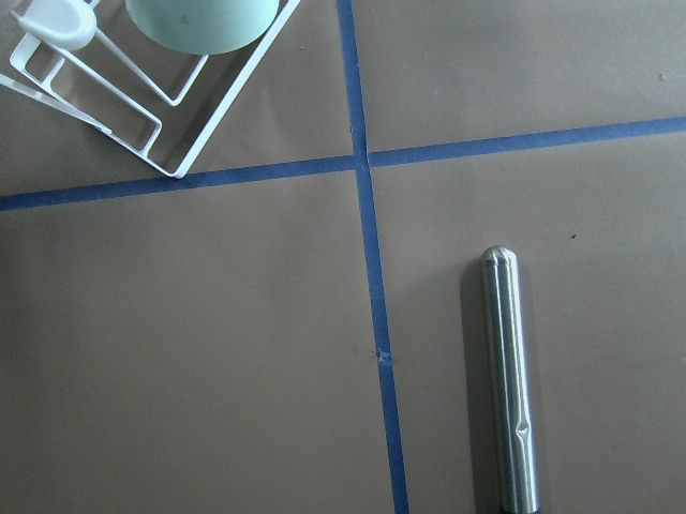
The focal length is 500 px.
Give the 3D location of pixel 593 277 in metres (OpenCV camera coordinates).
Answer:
(0.170, 0.012, 0.339)

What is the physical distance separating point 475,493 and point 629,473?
0.108 m

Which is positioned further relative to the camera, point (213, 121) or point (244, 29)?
point (213, 121)

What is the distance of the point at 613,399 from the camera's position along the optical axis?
342mm

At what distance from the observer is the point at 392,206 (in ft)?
1.107

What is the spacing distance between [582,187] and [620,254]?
5.2 cm

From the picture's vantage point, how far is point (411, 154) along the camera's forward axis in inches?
13.23

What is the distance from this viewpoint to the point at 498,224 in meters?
0.338

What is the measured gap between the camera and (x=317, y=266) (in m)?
0.339

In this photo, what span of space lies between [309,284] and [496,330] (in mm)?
128

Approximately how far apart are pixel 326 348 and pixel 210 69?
0.669ft

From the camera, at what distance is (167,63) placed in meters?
0.333

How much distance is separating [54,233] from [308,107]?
0.633ft

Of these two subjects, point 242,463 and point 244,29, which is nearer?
point 244,29

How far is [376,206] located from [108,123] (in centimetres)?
18.9

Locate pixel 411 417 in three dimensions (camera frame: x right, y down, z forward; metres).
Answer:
(0.046, 0.108, 0.343)

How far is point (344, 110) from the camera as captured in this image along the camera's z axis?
0.335 metres

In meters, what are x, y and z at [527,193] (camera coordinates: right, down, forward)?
(0.124, -0.045, 0.337)

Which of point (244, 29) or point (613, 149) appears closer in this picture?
point (244, 29)

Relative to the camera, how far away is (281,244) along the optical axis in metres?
0.339

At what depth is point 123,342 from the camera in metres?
0.342
